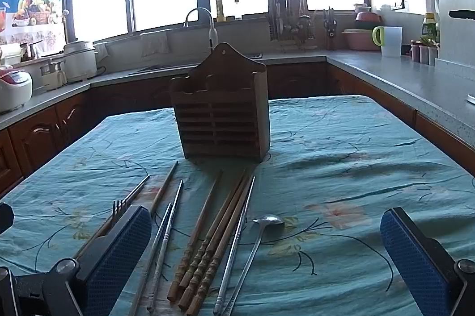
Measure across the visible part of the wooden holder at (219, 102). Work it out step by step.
Actual span: about 18.5 cm
Edges: (216, 47), (222, 156)
Span in the image = sqrt((222 - 216)^2 + (156 - 47)^2) = 109 px
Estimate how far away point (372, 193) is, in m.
0.312
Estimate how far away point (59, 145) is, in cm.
114.9
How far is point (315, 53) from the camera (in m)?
1.547
